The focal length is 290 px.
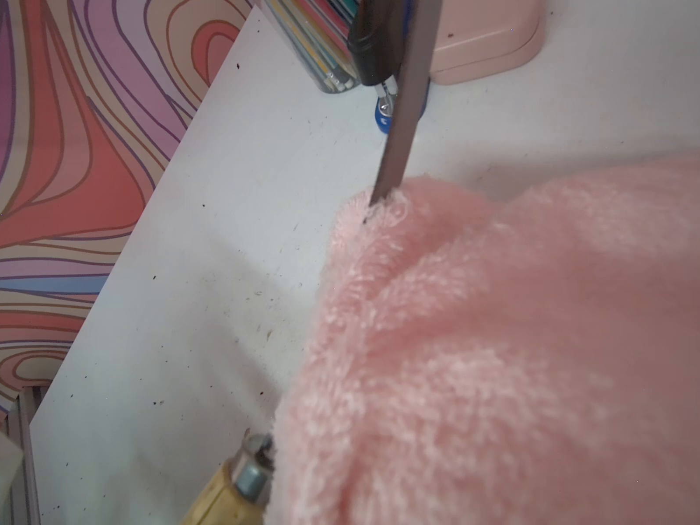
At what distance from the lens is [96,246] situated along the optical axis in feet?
1.447

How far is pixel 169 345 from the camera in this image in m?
0.280

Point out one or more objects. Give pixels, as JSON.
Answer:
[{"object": "fluffy pale pink rag", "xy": [501, 340]}]

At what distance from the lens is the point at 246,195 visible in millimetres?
285

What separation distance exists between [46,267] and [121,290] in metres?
0.144

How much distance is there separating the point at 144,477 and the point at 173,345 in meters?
0.098

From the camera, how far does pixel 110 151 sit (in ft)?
1.359

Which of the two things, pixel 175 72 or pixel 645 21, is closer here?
pixel 645 21

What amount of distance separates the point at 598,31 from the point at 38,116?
1.781 ft

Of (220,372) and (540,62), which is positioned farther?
(220,372)

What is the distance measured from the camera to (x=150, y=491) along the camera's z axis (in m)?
0.237

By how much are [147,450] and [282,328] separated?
0.165 m

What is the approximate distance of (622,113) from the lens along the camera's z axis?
0.446ft

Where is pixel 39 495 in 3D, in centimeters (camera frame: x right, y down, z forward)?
(-33.1, 23.3, 32.6)

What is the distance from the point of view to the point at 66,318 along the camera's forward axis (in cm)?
44.7

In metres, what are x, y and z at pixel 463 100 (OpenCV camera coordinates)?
(0.073, -0.097, 0.186)

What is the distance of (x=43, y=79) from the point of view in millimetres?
350

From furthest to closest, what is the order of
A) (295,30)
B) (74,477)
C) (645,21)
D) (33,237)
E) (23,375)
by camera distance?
(23,375) → (33,237) → (74,477) → (295,30) → (645,21)
